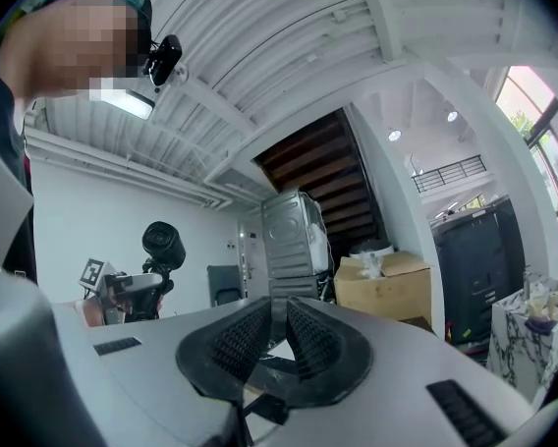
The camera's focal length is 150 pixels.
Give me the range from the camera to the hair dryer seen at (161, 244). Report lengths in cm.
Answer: about 23.9 centimetres
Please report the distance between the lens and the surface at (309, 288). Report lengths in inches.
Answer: about 46.5 inches
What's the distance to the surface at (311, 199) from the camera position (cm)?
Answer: about 163.0 centimetres
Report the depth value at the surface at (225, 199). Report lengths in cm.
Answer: about 261.0 centimetres
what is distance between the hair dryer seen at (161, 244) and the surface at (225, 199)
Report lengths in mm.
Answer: about 2533 millimetres
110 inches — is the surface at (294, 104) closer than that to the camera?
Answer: yes
